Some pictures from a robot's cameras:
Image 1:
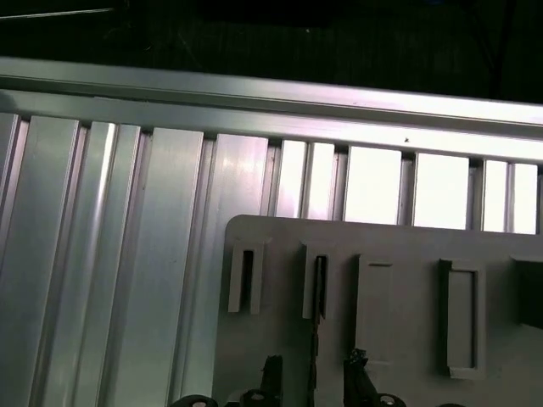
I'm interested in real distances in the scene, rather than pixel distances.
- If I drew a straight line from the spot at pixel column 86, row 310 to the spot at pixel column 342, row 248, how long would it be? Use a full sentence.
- The distance of the spot at pixel column 86, row 310 from the spot at pixel column 342, row 248 is about 5.9 in.
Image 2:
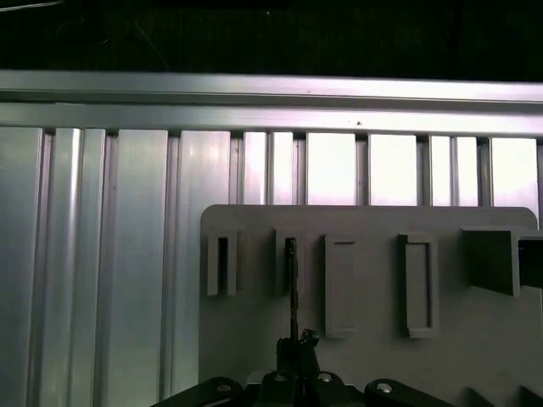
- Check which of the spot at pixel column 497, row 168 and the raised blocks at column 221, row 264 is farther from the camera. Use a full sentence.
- Comparing the spot at pixel column 497, row 168 with the raised blocks at column 221, row 264, the object at greater depth is the spot at pixel column 497, row 168.
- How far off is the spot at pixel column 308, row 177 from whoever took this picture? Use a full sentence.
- The spot at pixel column 308, row 177 has a depth from the camera of 8.2 in.
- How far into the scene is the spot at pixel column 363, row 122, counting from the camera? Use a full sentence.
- The spot at pixel column 363, row 122 appears at a camera distance of 8.4 in.
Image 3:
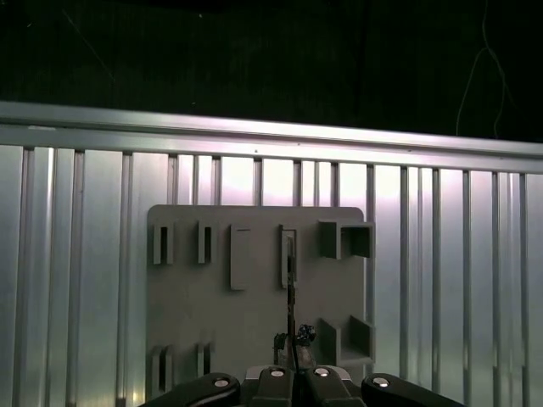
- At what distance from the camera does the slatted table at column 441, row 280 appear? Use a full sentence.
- The range from the camera to the slatted table at column 441, row 280 is 14.3 in.
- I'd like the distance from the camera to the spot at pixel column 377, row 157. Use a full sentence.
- The estimated depth of the spot at pixel column 377, row 157 from the camera is 13.8 in.
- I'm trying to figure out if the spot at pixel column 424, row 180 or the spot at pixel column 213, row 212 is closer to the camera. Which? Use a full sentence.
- Between the spot at pixel column 424, row 180 and the spot at pixel column 213, row 212, the one that comes first in depth is the spot at pixel column 213, row 212.
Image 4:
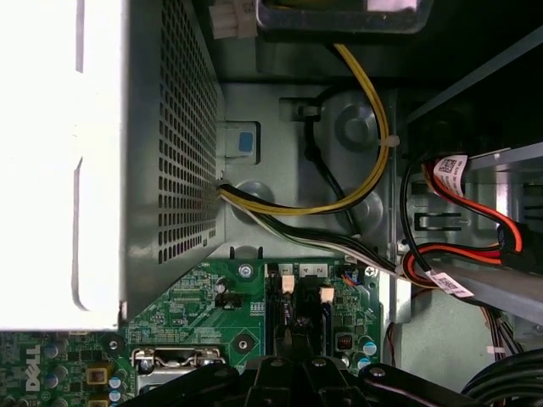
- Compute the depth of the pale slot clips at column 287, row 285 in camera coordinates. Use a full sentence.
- Along the camera's viewing axis, the pale slot clips at column 287, row 285 are 7.7 in out.
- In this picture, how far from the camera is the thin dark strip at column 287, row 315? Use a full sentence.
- In this image, the depth of the thin dark strip at column 287, row 315 is roughly 7.5 in.
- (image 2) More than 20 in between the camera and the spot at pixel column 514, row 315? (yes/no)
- No.
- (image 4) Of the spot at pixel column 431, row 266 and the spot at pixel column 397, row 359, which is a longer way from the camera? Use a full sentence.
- Of the spot at pixel column 431, row 266 and the spot at pixel column 397, row 359, the more remote from the camera is the spot at pixel column 397, row 359.
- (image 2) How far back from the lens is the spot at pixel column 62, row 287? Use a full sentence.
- The estimated depth of the spot at pixel column 62, row 287 from the camera is 7.9 in.
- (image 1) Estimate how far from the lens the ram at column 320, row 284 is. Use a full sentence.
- The distance between the lens and the ram at column 320, row 284 is 6.5 in.
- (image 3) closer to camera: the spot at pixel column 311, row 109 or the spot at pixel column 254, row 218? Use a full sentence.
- Of the spot at pixel column 311, row 109 and the spot at pixel column 254, row 218, the lower depth value goes to the spot at pixel column 254, row 218.
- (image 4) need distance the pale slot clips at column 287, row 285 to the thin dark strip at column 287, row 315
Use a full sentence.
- A string stretched from the pale slot clips at column 287, row 285 to the thin dark strip at column 287, row 315 would measure 0.7 in.
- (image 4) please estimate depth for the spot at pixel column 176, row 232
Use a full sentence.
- The distance between the camera and the spot at pixel column 176, row 232 comes out to 3.6 in.
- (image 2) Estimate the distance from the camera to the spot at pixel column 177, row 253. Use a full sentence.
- The camera is separated from the spot at pixel column 177, row 253 by 8.0 in.
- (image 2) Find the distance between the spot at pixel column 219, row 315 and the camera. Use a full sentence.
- The spot at pixel column 219, row 315 sits 7.8 in from the camera.
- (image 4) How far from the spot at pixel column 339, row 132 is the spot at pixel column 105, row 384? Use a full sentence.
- In the real scene, the spot at pixel column 105, row 384 and the spot at pixel column 339, row 132 are separated by 8.1 in, point to point.
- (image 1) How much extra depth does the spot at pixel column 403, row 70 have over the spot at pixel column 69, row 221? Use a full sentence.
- Taking the spot at pixel column 69, row 221 as the reference, the spot at pixel column 403, row 70 is farther away by 34.0 in.
